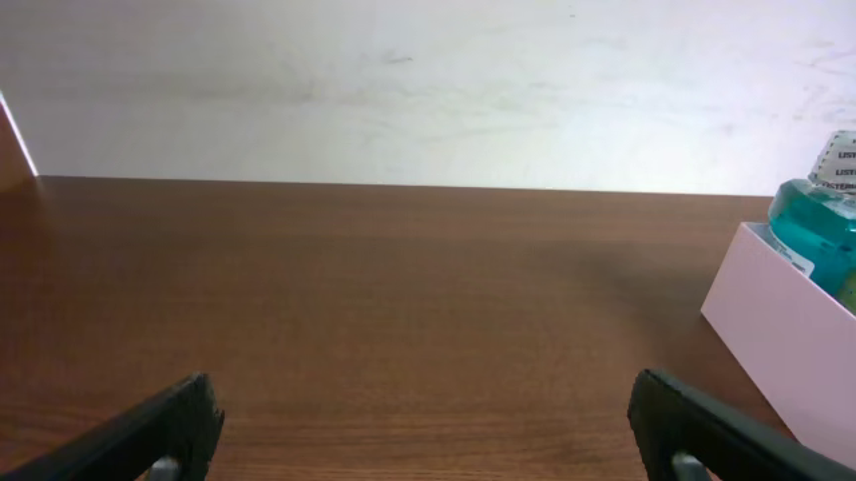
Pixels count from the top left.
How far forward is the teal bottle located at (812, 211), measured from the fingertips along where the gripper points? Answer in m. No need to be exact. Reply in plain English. Along the gripper's pointing direction, the teal bottle located at (812, 211) lies ahead of the fingertips by 0.20 meters.
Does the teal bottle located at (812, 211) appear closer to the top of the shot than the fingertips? Yes.
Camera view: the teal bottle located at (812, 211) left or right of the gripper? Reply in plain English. The teal bottle located at (812, 211) lies to the gripper's right.
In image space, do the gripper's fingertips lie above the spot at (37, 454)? Yes.
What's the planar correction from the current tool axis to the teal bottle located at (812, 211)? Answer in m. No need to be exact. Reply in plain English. To line the gripper up with the teal bottle located at (812, 211) in its own frame, it should move 0.26 meters to the right and 0.04 meters down.
